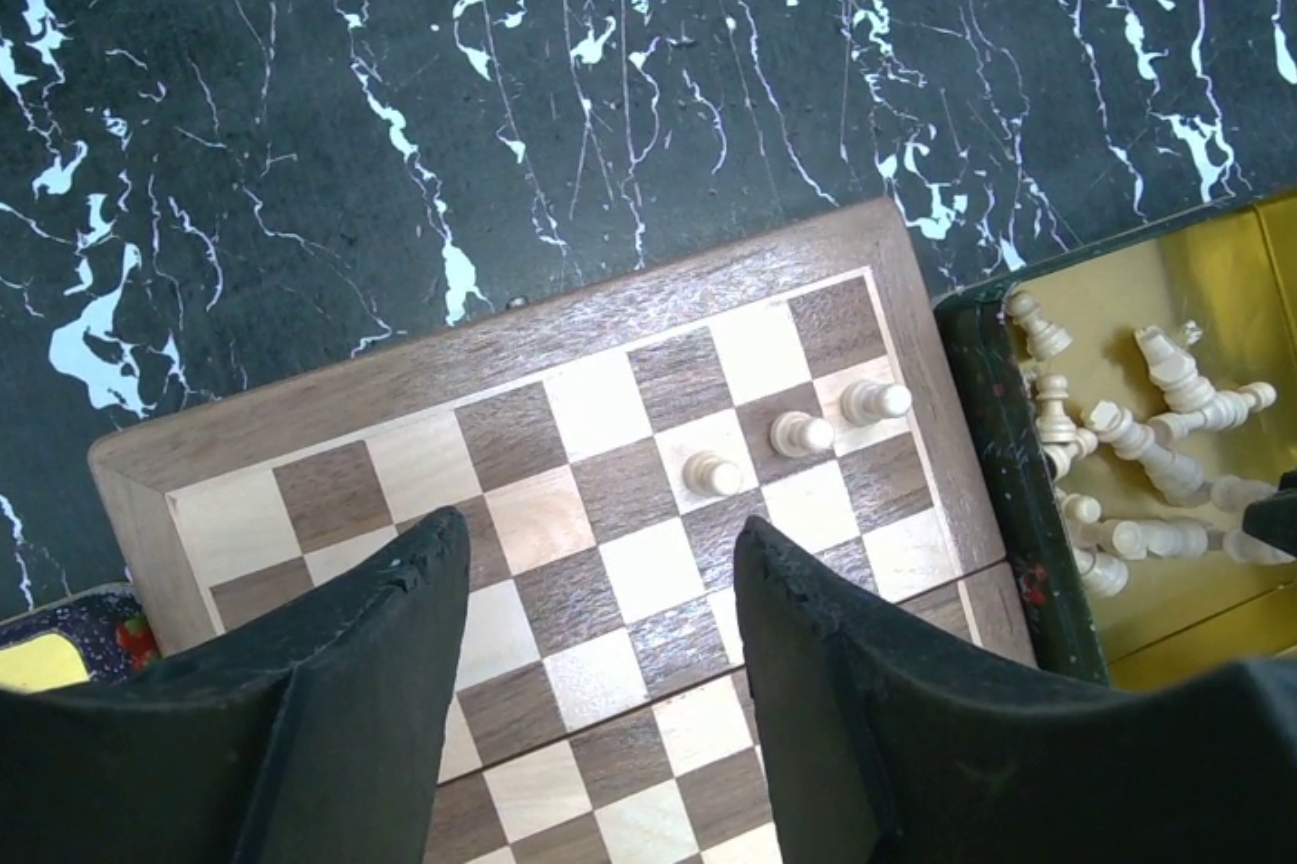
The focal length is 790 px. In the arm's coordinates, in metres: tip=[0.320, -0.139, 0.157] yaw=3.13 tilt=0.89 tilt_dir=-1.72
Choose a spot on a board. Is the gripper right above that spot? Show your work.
Board: at (531, 419)
Where the gripper would land: (543, 487)
Gap right in the picture: about -0.004 m
Gap up in the picture: about 0.023 m
Picture right, in the arm's axes = (cos(yaw), sin(yaw)) = (cos(3.13), sin(3.13)) = (-1.000, 0.012)
Picture up, in the arm's axes = (-sin(yaw), cos(yaw)) = (-0.012, -1.000)
Move = gap right * picture right + gap up * picture up = -0.004 * (-1.000, 0.012) + 0.023 * (-0.012, -1.000) = (0.004, -0.023) m
New position = tip + move = (0.320, -0.139) + (0.004, -0.023) = (0.324, -0.162) m
Distance to move = sqrt(0.004^2 + (-0.023)^2) = 0.023 m
Lined up (within 0.02 m)? 0.023 >= 0.02, so no
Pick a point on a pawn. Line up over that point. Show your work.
Pawn: at (797, 433)
Where the gripper would land: (543, 487)
Gap right in the picture: about 0.082 m
Gap up in the picture: about 0.018 m
Picture right, in the arm's axes = (cos(yaw), sin(yaw)) = (cos(3.13), sin(3.13)) = (-1.000, 0.012)
Picture up, in the arm's axes = (-sin(yaw), cos(yaw)) = (-0.012, -1.000)
Move = gap right * picture right + gap up * picture up = 0.082 * (-1.000, 0.012) + 0.018 * (-0.012, -1.000) = (-0.082, -0.017) m
New position = tip + move = (0.320, -0.139) + (-0.082, -0.017) = (0.238, -0.156) m
Distance to move = sqrt((-0.082)^2 + (-0.017)^2) = 0.084 m
Lined up already (within 0.02 m)? 0.084 >= 0.02, so no
